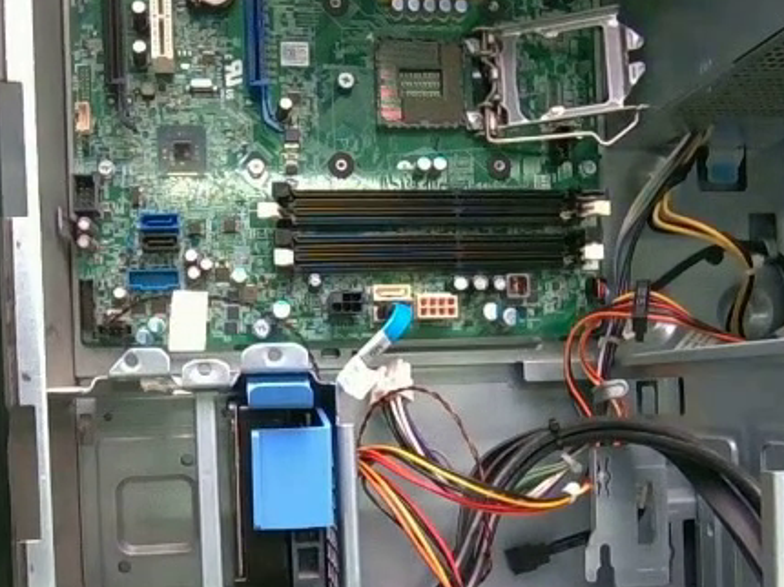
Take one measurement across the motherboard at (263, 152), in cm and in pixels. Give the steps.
Actual size ≈ 24.3 cm
Edges: (73, 152), (598, 152)
Apparent size = 598 - 73 = 525 px
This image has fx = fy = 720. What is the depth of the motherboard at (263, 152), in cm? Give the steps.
Distance = focal length * actual size / apparent size = 720 * 24.3 / 525 = 33.3 cm
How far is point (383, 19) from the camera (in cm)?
33.2
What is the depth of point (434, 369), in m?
0.347
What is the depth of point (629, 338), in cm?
33.8
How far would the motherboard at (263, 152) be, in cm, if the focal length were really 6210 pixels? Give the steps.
Distance = focal length * actual size / apparent size = 6210 * 24.3 / 525 = 287.4 cm
